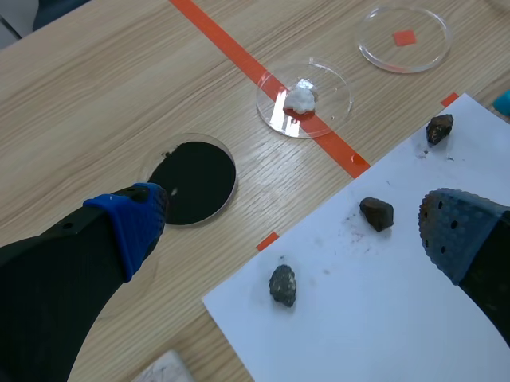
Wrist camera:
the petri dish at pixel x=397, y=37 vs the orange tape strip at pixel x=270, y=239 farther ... the petri dish
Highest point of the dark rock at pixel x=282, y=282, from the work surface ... 1.9 centimeters
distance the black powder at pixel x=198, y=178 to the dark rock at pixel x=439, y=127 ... 20.9 centimeters
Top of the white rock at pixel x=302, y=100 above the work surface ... 1.6 centimeters
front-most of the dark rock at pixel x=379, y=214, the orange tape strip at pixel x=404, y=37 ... the dark rock
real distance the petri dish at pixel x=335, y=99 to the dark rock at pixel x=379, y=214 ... 12.6 centimeters
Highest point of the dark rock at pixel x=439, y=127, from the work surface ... 2.2 centimeters
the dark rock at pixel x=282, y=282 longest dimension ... 2.7 centimeters
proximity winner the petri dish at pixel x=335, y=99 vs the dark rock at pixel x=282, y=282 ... the dark rock
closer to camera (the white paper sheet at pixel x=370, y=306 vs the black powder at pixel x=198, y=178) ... the white paper sheet
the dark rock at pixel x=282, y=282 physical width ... 1.9 centimeters
